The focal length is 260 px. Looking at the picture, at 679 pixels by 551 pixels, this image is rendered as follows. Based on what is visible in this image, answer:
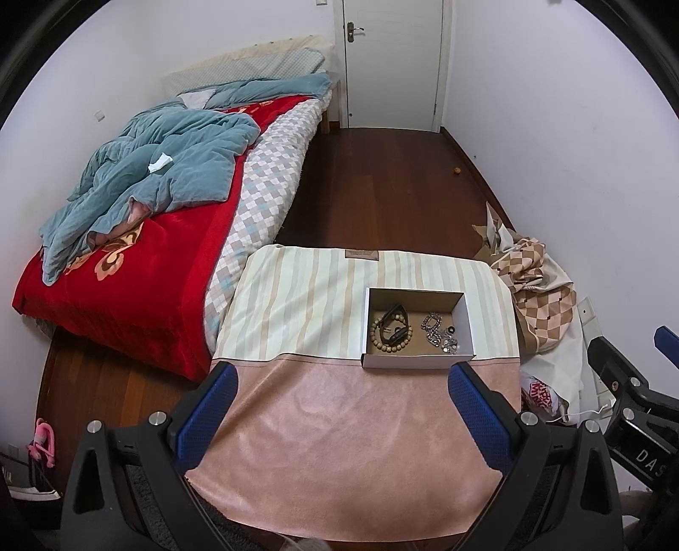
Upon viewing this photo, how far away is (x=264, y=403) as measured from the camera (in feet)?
1.281

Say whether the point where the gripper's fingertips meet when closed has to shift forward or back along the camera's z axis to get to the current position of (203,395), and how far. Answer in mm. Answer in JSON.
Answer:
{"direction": "back", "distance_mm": 51}

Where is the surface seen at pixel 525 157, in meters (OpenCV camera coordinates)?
(0.915, -0.651, 0.932)

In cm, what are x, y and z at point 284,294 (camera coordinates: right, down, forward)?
(-11.4, 1.3, 51.7)

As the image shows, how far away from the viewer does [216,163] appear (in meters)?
0.657

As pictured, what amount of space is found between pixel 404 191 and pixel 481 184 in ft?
1.874

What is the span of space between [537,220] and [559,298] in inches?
18.33

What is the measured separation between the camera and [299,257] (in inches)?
22.72

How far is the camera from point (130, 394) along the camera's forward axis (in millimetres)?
772

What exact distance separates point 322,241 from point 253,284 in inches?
28.95

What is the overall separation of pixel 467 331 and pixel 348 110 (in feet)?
7.421

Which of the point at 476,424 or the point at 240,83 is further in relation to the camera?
the point at 240,83

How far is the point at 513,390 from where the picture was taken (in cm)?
38.2

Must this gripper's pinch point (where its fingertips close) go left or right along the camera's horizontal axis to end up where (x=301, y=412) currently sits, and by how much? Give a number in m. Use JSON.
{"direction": "left", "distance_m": 0.065}

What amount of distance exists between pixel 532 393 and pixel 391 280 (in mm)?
647

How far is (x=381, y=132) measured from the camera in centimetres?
200.7

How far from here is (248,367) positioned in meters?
0.432

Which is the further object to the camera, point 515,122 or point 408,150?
point 408,150

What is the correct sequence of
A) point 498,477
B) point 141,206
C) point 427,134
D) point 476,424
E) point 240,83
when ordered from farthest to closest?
point 427,134 → point 240,83 → point 141,206 → point 498,477 → point 476,424

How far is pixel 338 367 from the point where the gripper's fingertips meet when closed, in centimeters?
32.0

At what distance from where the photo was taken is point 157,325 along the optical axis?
1.571 feet

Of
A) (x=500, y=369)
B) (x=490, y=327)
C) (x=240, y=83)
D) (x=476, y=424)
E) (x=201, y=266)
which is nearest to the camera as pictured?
(x=476, y=424)

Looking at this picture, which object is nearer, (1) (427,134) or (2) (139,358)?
(2) (139,358)

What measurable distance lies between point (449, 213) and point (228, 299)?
1269mm

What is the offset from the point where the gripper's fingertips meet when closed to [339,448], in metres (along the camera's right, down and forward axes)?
(-0.003, 0.218, 0.224)

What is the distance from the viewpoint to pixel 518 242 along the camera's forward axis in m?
0.911

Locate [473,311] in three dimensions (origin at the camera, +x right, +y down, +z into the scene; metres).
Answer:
(0.270, 0.049, 0.482)
